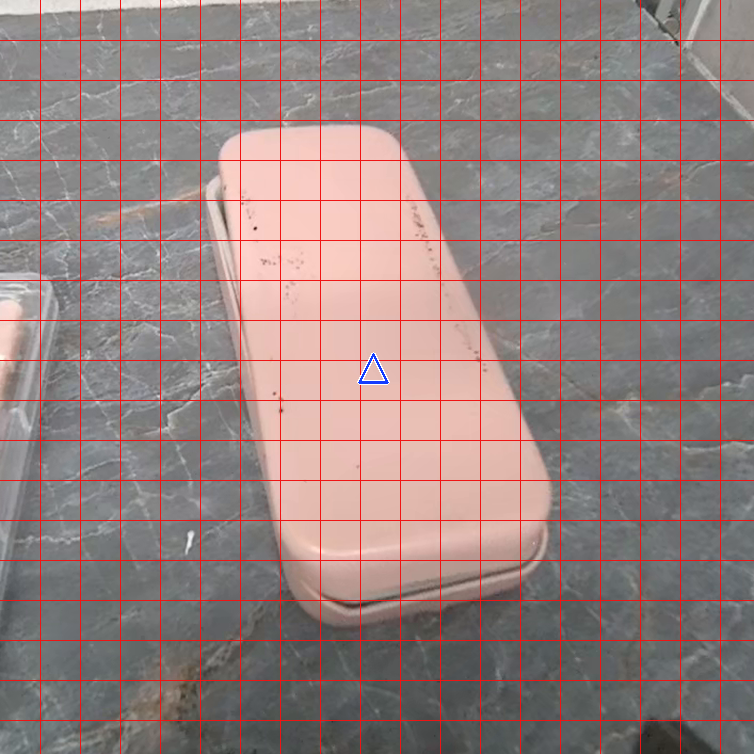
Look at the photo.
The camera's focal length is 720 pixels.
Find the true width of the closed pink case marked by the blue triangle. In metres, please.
0.071 meters.
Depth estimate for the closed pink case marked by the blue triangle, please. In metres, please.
0.200 meters.
